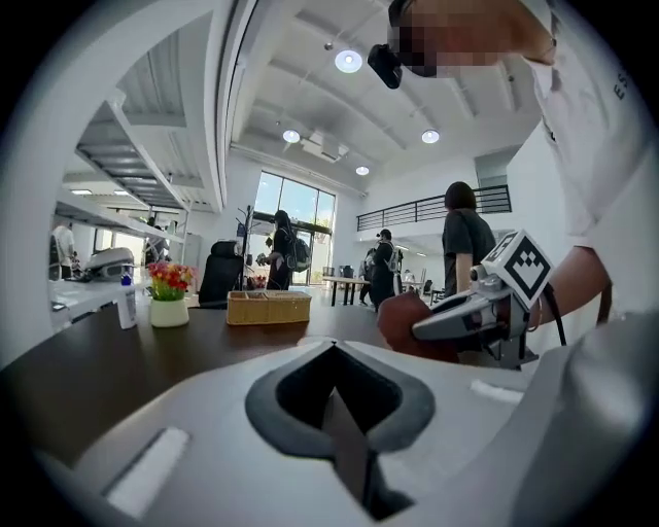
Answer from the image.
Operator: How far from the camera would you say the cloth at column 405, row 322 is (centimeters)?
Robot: The estimated depth of the cloth at column 405, row 322 from the camera is 19.9 cm.
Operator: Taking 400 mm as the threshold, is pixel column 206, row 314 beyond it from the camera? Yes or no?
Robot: yes
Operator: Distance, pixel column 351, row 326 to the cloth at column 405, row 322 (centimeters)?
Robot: The Euclidean distance from pixel column 351, row 326 to the cloth at column 405, row 322 measures 47.6 cm.
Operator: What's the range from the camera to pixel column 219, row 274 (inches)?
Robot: From the lens, pixel column 219, row 274 is about 52.3 in away.
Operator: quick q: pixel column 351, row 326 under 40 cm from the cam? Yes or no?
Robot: no
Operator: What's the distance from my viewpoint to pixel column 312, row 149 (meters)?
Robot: The range from the camera to pixel column 312, row 149 is 4.706 m.
